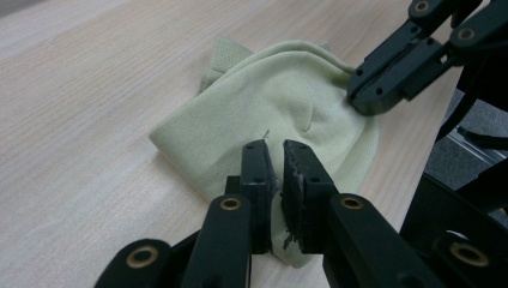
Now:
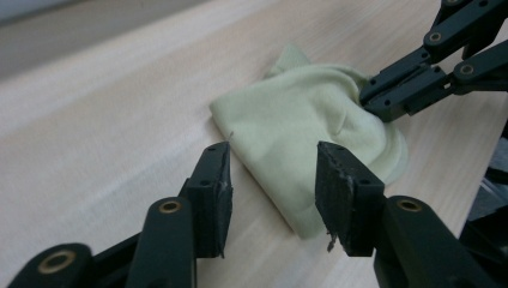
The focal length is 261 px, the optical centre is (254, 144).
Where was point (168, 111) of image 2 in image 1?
[45, 102]
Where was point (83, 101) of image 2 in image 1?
out of view
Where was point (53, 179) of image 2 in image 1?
out of view
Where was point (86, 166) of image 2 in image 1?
out of view
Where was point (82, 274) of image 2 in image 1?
on the gripper
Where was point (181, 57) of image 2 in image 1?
[68, 41]
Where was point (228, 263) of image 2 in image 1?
hidden
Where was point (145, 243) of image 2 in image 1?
on the gripper
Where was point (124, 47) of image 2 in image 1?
out of view
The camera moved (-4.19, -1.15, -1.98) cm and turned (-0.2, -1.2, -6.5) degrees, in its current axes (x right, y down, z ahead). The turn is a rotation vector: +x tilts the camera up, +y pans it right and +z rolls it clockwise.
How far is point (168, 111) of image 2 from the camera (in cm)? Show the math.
Same point in image 1: (45, 102)
Lens distortion: small
With the camera's turn undone = (45, 102) rotated by (0.2, 1.2, 6.5) degrees = (60, 79)
Parallax in x = 60 - 168 = -108 px
Pixels from centre = 60 - 254 = -194 px
Depth = (focal length * move right - pixels from centre * move ahead) / parallax = (261 * (-4.19) - (-194) * (-1.98)) / (-108) = (-1093.59 - 384.12) / (-108) = -1477.71 / (-108) = 13.7 cm
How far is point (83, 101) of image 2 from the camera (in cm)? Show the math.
Same point in image 1: out of view, so can't triangulate
Depth by eye ≈ 12.5 cm
